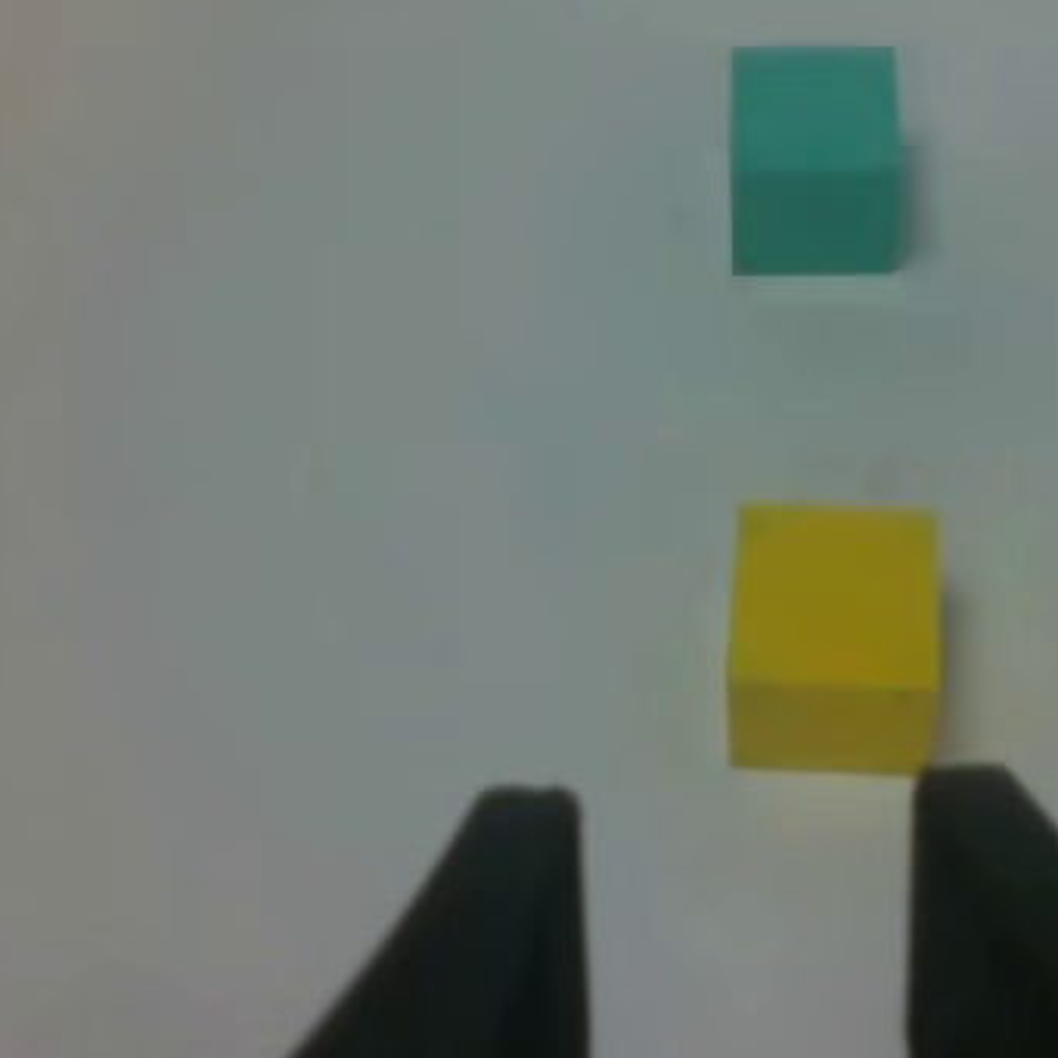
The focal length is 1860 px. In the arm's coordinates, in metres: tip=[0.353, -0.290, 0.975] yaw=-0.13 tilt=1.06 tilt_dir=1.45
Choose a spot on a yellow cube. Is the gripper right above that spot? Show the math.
Yellow cube: at (836, 637)
Spot straight below the gripper: below the picture
Gap right in the picture ≈ 0.025 m
Gap up in the picture ≈ 0.128 m
Picture right, in the arm's axes = (cos(yaw), sin(yaw)) = (cos(-0.13), sin(-0.13)) = (0.992, -0.130)
Picture up, in the arm's axes = (-sin(yaw), cos(yaw)) = (0.130, 0.992)
Move = gap right × picture right + gap up × picture up = 0.025 × (0.992, -0.130) + 0.128 × (0.130, 0.992) = (0.041, 0.124) m
Target = tip + move = (0.353, -0.290) + (0.041, 0.124) = (0.394, -0.166) m
Distance to move = √(0.041² + 0.124²) = 0.131 m
Lined up (within 0.02 m)? 0.131 ≥ 0.02, so no
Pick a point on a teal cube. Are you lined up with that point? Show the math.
Teal cube: at (814, 159)
Spot straight below the gripper: below the picture
Gap right in the picture ≈ 0.027 m
Gap up in the picture ≈ 0.248 m
Picture right, in the arm's axes = (cos(yaw), sin(yaw)) = (cos(-0.13), sin(-0.13)) = (0.992, -0.130)
Picture up, in the arm's axes = (-sin(yaw), cos(yaw)) = (0.130, 0.992)
Move = gap right × picture right + gap up × picture up = 0.027 × (0.992, -0.130) + 0.248 × (0.130, 0.992) = (0.059, 0.243) m
Target = tip + move = (0.353, -0.290) + (0.059, 0.243) = (0.412, -0.047) m
Distance to move = √(0.059² + 0.243²) = 0.250 m
Lined up (within 0.02 m)? 0.250 ≥ 0.02, so no
